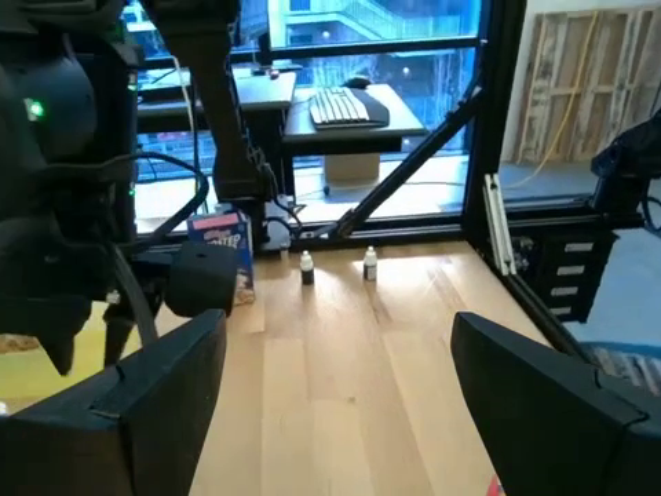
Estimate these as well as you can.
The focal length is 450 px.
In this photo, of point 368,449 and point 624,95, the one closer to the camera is point 368,449.
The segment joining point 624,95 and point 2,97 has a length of 4.171 m.
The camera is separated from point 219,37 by 0.440 m.
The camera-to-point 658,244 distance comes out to 2.435 m.
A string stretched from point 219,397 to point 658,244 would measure 2.692 m.
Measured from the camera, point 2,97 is 0.137 m away.
